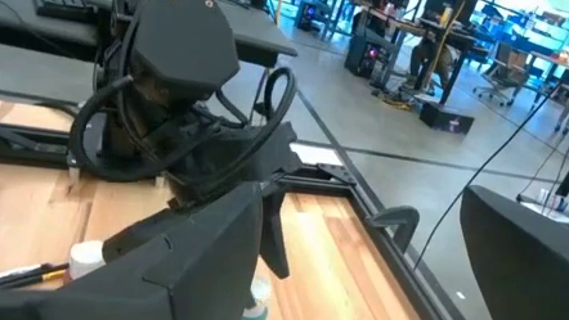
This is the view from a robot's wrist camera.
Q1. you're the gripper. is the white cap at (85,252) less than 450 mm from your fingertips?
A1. Yes

